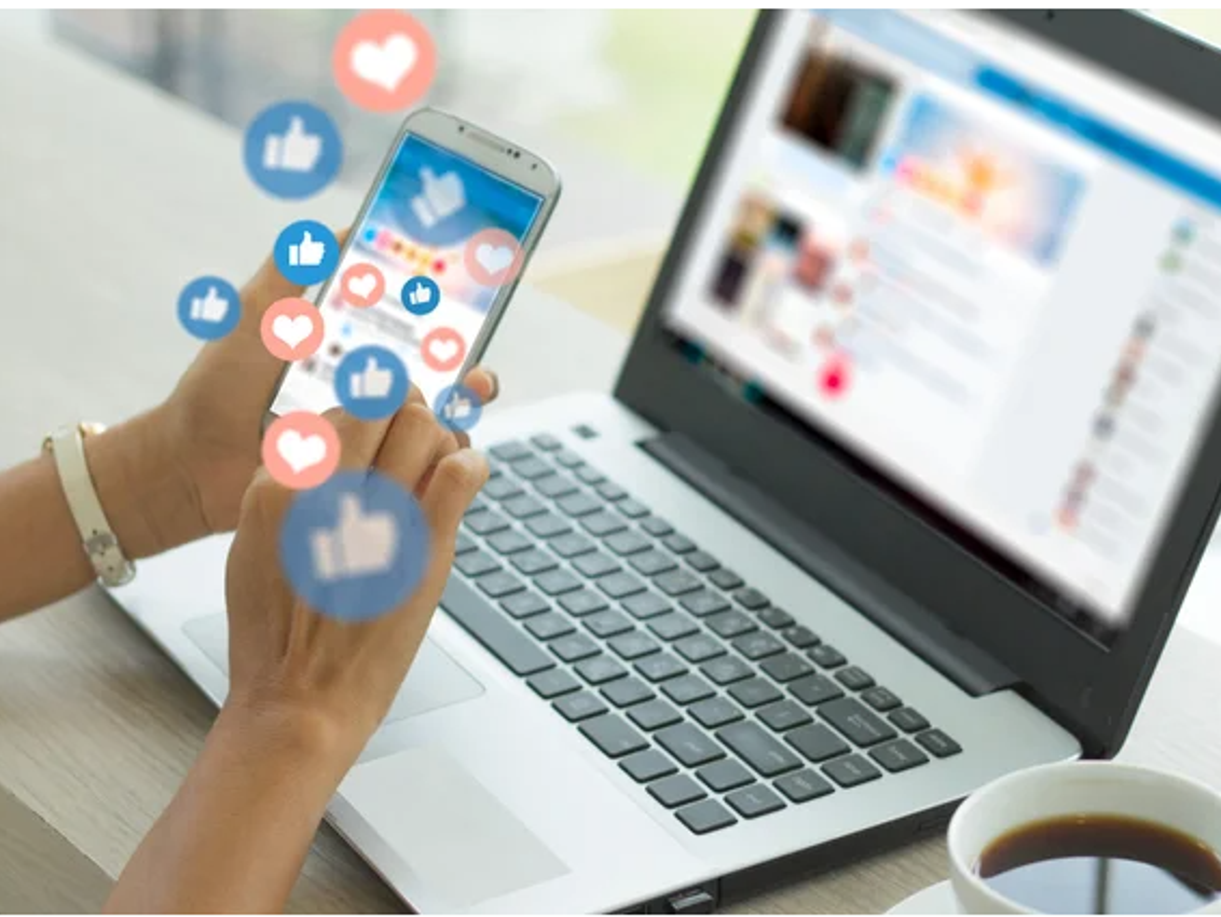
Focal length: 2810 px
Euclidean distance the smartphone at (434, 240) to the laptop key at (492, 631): 136 millimeters
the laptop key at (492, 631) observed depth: 963 millimeters
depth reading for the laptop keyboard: 955 millimeters
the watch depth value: 981 millimeters
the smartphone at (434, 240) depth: 967 millimeters
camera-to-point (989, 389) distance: 960 millimeters
